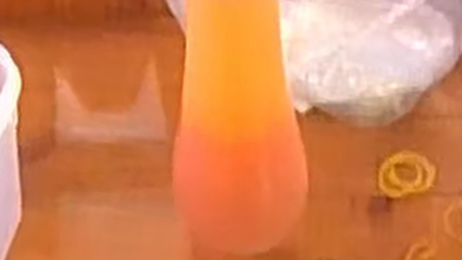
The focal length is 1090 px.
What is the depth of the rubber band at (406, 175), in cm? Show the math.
Endpoints: (376, 175), (435, 175)
True span ≈ 3.4 cm
Span in pixels = 435 − 376 = 59 px
Depth = focal length × true span / span in pixels = 1090 × 3.4 / 59 = 62.8 cm
